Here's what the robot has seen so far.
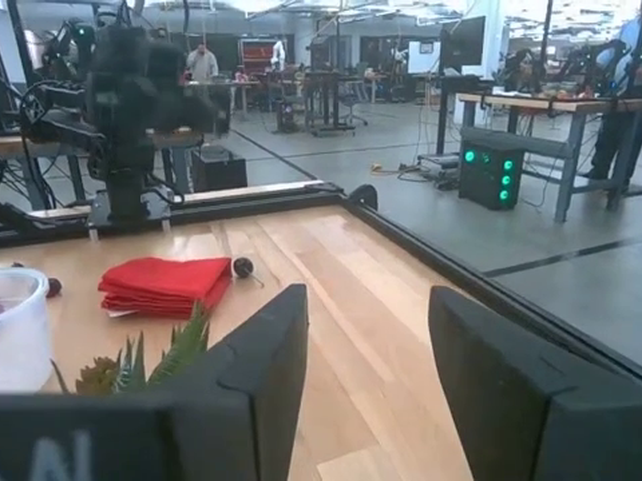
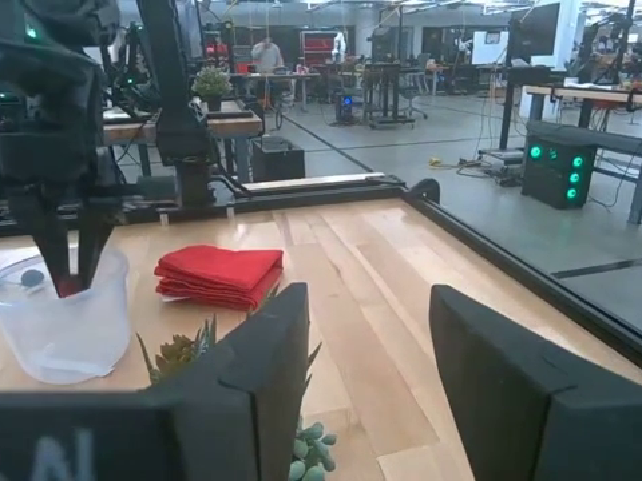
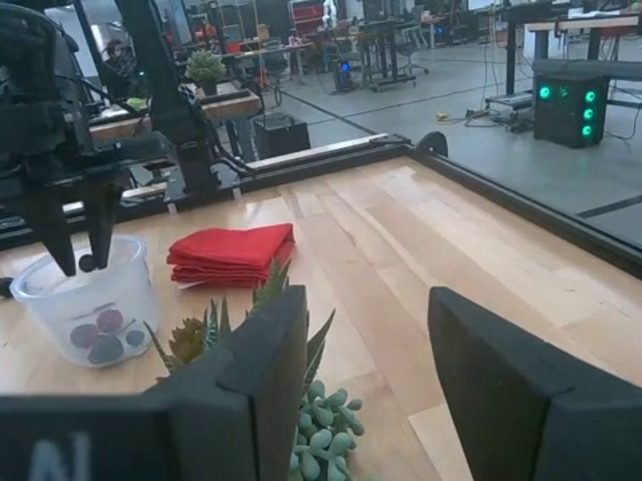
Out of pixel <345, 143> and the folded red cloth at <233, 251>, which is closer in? folded red cloth at <233, 251>
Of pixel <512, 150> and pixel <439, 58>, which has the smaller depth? pixel <512, 150>
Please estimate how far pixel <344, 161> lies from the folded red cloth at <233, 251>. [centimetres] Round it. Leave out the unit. 39
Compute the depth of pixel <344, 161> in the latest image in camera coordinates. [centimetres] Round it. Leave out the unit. 82
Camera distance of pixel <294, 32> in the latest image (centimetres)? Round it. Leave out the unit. 441
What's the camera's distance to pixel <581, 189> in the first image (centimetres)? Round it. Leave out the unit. 353
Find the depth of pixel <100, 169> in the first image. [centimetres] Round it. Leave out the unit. 66
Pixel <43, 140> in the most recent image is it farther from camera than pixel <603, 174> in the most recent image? no
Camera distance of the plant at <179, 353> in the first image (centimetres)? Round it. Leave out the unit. 23
